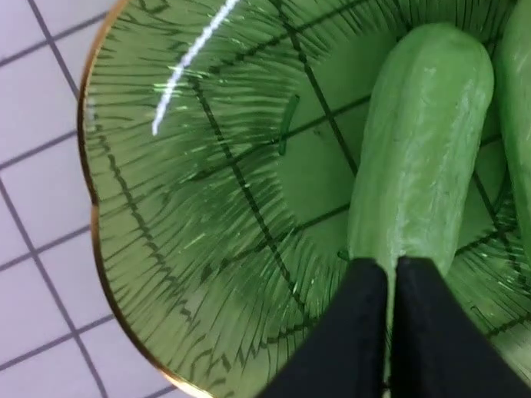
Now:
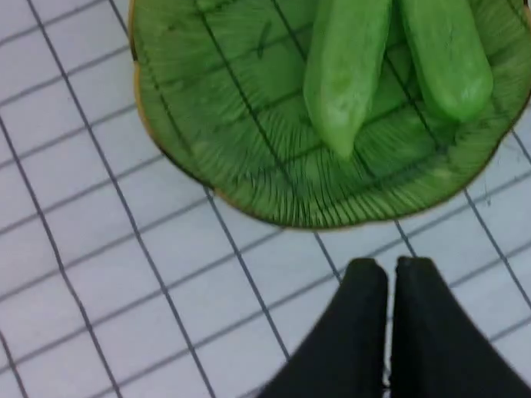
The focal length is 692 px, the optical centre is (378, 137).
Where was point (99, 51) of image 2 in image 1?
[42, 136]
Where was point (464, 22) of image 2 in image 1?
out of view
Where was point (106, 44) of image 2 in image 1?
[52, 122]
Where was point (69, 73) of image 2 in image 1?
[0, 166]
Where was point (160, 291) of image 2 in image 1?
out of view
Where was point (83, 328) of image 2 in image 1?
out of view
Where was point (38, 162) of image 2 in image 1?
out of view
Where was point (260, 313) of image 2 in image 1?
out of view
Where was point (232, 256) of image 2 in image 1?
out of view
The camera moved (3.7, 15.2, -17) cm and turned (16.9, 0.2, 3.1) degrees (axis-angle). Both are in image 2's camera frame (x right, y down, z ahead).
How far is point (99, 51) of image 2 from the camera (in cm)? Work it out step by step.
In image 1: (42, 136)
Lens distortion: small
With the camera's turn undone = (42, 136) rotated by (-16.9, -0.2, -3.1) degrees = (29, 366)
Parallax in y = 366 - 51 = 315 px
Pixels from centre = 366 - 137 = 229 px
Depth = (focal length * move down - pixels from centre * move ahead) / parallax = (692 * 15.2 - 229 * (-17)) / 315 = (10518.4 - (-3893)) / 315 = 14411.4 / 315 = 45.8 cm
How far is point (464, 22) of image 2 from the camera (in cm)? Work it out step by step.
In image 1: out of view, so can't triangulate
Depth ≈ 42.3 cm
